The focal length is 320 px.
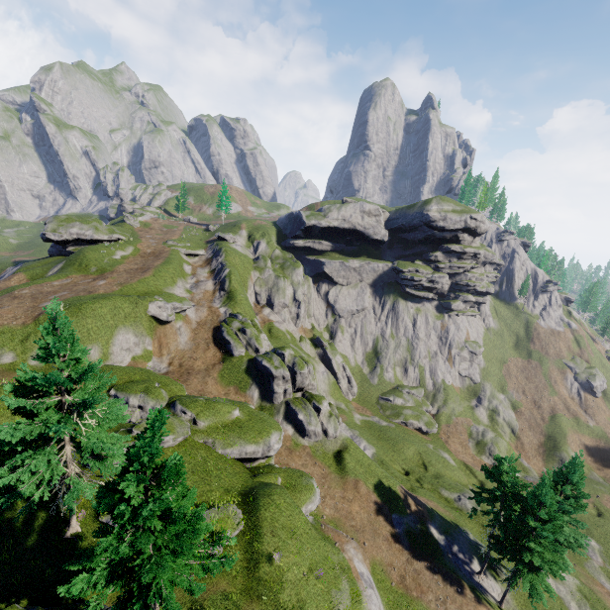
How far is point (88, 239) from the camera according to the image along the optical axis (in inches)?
2294

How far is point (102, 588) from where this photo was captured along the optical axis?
32.3 feet

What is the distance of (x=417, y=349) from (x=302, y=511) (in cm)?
5576

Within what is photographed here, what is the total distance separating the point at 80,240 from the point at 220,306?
31588mm

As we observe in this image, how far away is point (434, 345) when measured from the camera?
71806 millimetres

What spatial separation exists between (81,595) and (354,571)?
54.9ft

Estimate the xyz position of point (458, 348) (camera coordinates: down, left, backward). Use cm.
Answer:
(972, -3488, -7181)

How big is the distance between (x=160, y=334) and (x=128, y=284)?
32.6 ft

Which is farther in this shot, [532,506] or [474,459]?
[474,459]

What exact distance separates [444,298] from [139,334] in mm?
66914

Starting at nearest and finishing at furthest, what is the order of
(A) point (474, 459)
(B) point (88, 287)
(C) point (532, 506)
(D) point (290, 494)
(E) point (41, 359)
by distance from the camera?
1. (E) point (41, 359)
2. (D) point (290, 494)
3. (C) point (532, 506)
4. (B) point (88, 287)
5. (A) point (474, 459)

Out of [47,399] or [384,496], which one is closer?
[47,399]

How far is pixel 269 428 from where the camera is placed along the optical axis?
26758mm

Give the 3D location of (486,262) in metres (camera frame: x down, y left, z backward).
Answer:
(-10.25, -44.14, -76.86)

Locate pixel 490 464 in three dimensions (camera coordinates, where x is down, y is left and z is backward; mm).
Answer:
(28522, -33154, -56747)

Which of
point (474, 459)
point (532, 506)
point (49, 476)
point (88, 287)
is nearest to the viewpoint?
point (49, 476)

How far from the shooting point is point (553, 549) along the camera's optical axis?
24.9 m

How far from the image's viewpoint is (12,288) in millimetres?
42307

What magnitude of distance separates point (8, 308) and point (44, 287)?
19.6 ft

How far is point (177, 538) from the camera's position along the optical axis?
10215 mm

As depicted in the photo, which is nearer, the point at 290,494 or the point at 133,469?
the point at 133,469

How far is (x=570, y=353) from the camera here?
7744cm

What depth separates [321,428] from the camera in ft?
120
